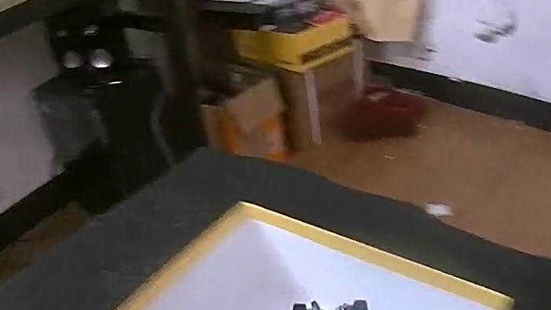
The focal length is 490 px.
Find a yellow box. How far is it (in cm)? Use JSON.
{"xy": [294, 51], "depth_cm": 129.5}
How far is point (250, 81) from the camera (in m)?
1.364
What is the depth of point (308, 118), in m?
1.462
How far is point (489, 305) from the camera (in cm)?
32.3
